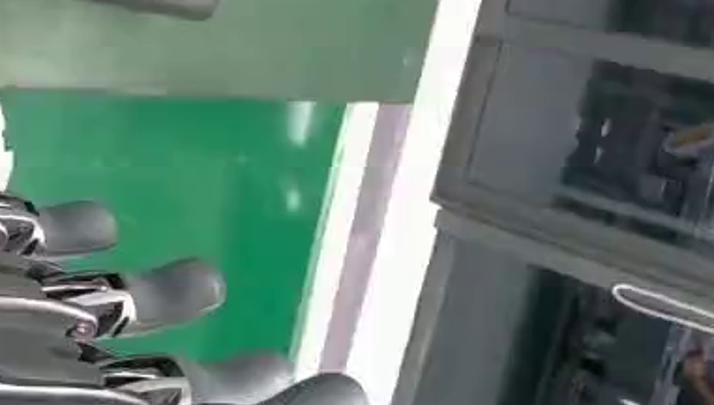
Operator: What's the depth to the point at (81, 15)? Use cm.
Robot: Approximately 34.4 centimetres.
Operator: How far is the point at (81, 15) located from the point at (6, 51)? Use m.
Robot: Approximately 0.043 metres.
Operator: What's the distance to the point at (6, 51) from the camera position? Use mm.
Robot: Approximately 315 millimetres.
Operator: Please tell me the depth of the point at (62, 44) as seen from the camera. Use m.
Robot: Approximately 0.340 metres.
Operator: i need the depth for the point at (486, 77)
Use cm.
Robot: Approximately 235.3 centimetres.
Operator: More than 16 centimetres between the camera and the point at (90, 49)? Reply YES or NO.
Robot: YES.
